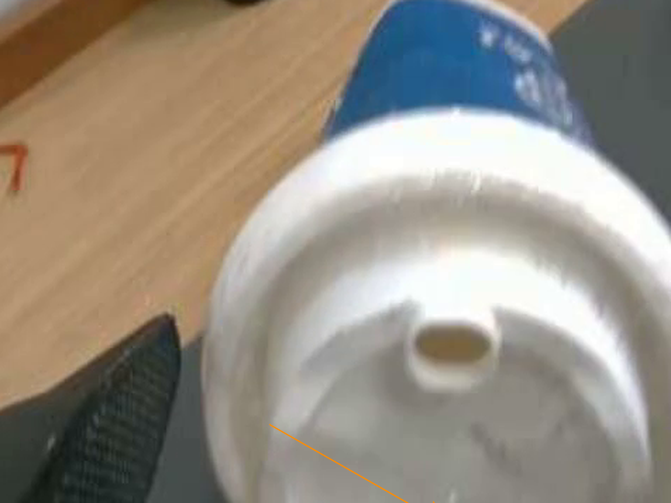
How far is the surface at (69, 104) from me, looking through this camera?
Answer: I'd say 0.348 m.
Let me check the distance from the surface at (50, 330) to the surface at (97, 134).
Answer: I get 0.089 m.
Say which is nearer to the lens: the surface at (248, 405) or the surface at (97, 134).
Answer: Looks like the surface at (248, 405).
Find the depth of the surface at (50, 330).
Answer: I'd estimate 0.265 m.
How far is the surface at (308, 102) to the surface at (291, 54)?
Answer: Just about 0.032 m.
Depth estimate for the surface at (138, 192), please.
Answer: It's about 0.295 m away.
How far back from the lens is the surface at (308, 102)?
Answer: Looks like 0.294 m.
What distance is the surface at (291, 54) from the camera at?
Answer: The depth is 0.317 m.
